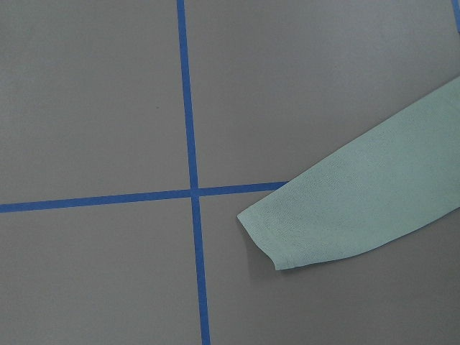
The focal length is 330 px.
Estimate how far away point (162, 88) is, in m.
0.432
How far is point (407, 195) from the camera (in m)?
0.440
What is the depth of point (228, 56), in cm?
44.5
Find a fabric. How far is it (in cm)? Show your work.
Location: (390, 182)
Edges: (347, 144), (401, 235)
Apparent span = sqrt((401 - 347)^2 + (235 - 144)^2) = 106 px
Physical span: about 13.6 cm
Depth = focal length * physical span / apparent span = 330 * 13.6 / 106 = 42.3 cm
